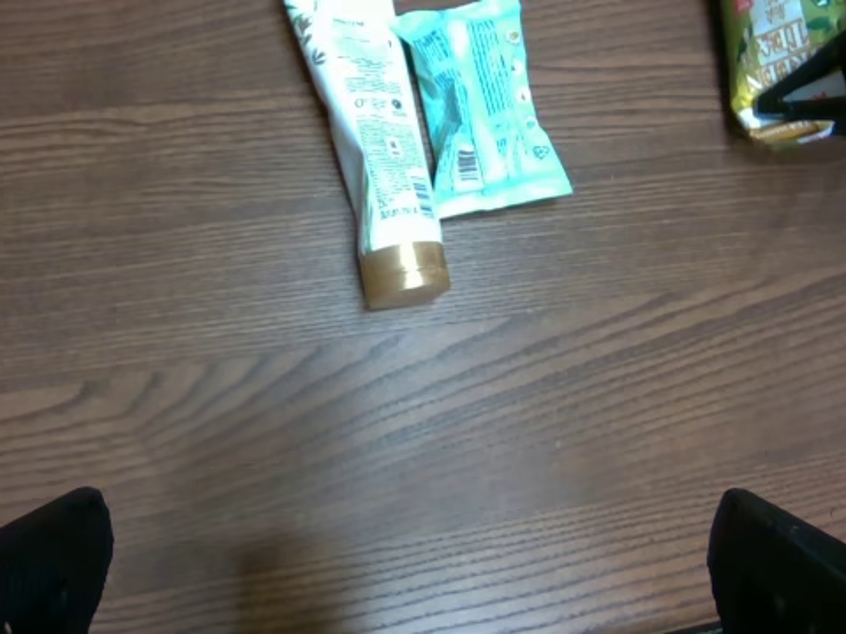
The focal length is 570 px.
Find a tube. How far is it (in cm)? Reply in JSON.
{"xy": [341, 27], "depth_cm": 33.3}
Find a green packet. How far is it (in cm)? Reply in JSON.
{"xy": [501, 169], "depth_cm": 34.1}
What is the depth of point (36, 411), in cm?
32.3
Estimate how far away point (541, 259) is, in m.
0.363
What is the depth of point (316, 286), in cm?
34.6
